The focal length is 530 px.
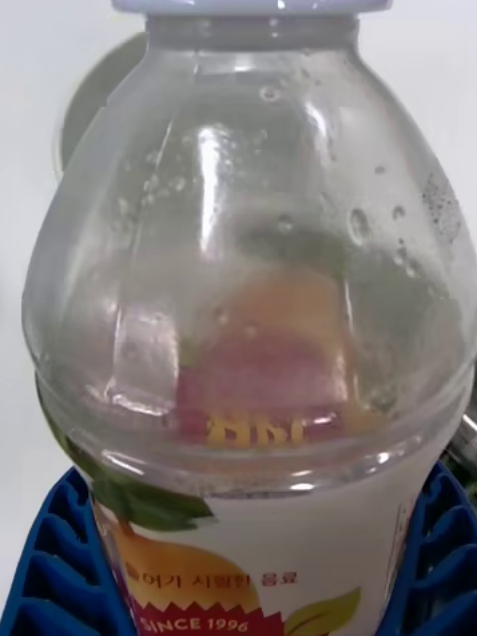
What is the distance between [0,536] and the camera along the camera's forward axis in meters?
0.504

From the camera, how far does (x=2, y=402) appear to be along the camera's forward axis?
1.799 feet

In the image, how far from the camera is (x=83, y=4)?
2.429ft

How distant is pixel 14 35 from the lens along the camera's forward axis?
73.5cm

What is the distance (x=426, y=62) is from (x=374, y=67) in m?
0.061

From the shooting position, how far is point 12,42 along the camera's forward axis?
2.400 ft

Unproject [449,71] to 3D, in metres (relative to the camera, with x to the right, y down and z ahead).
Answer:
(0.247, -0.289, 0.588)

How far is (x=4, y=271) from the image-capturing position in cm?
60.1

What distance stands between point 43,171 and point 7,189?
0.159ft

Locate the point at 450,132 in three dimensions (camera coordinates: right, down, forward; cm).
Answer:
(23.6, -20.6, 56.4)

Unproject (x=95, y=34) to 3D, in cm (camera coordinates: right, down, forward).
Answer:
(-20.2, -40.1, 71.7)

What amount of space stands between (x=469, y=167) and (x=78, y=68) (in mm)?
523

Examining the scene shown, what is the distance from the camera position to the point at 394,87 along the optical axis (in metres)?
0.595

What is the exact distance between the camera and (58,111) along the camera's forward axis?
2.216ft

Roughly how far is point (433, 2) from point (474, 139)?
0.695ft

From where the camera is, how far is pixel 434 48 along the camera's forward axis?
0.601 meters
